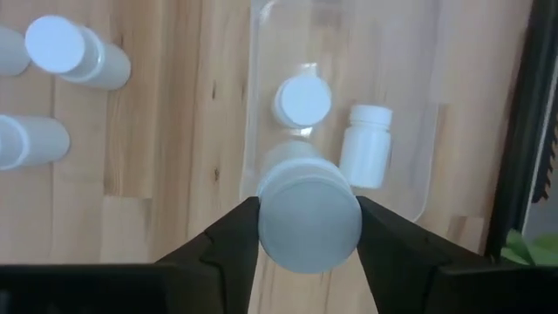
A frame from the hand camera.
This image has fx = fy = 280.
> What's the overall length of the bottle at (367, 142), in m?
0.069
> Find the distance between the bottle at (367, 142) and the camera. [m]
0.239
